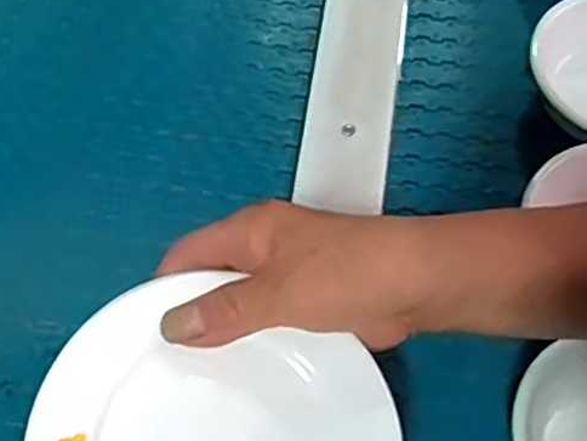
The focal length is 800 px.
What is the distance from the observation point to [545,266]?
33.0 centimetres

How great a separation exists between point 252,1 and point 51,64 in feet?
0.488

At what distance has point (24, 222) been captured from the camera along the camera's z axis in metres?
0.497

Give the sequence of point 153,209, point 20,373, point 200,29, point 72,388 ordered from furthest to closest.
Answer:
point 200,29
point 153,209
point 20,373
point 72,388

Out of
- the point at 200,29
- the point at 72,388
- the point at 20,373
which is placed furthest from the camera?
the point at 200,29

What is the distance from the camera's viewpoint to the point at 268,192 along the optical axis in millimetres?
509

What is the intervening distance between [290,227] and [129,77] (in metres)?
0.257

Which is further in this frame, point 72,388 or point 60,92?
point 60,92

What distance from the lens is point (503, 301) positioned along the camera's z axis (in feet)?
1.100

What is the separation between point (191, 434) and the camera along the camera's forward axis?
0.332 m

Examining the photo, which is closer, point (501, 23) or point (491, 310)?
point (491, 310)

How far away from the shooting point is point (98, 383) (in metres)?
0.329

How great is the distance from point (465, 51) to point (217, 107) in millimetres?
177

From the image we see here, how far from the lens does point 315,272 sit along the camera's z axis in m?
0.319

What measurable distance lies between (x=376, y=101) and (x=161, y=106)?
143 mm

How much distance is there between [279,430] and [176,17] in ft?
1.103

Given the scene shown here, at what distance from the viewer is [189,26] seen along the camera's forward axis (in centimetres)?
56.6

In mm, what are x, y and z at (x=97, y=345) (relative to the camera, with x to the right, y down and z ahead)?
(-81, 52, 334)

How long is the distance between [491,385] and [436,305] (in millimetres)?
146

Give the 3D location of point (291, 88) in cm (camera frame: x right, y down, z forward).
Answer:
(-0.1, -9.0, 54.2)

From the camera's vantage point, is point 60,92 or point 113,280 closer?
point 113,280

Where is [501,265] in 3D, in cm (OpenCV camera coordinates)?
(8.5, 1.8, 33.0)

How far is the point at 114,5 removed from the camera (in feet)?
1.882
